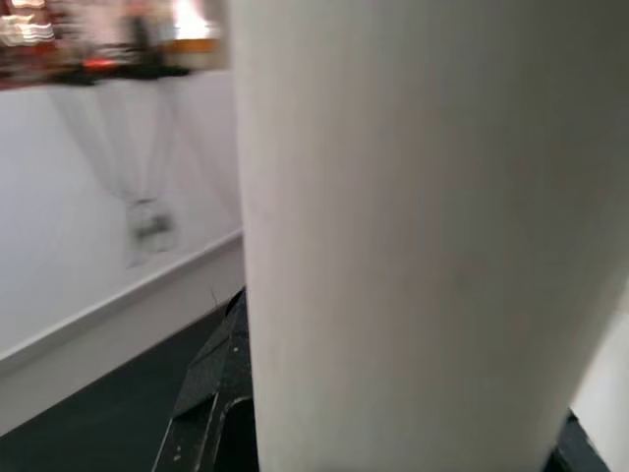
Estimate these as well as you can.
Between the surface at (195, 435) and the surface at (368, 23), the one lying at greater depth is the surface at (195, 435).
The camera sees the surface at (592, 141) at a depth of 4.0 centimeters.
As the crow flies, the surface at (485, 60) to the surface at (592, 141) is 1.4 centimeters.
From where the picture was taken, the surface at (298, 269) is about 4.9 centimeters away.
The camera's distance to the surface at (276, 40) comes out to 4.2 centimeters.
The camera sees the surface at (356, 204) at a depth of 4.4 centimeters.
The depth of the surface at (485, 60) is 3.8 centimeters.
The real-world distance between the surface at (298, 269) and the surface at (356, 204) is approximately 1.1 centimeters.
